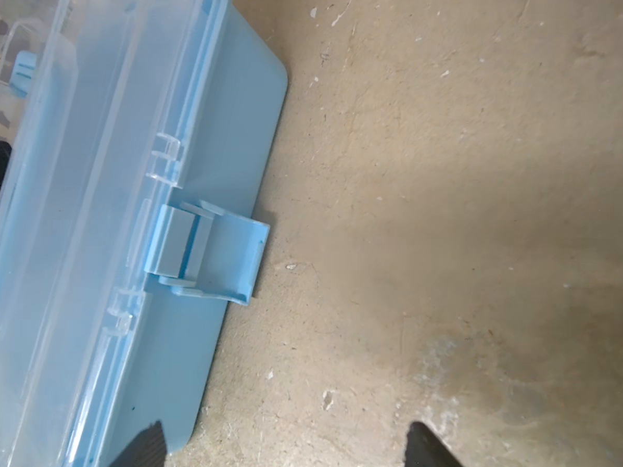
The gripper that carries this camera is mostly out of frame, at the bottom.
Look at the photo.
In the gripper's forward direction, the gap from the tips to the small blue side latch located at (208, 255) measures 10.7 cm.
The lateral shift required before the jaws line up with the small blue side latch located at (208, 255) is 4.0 cm left.
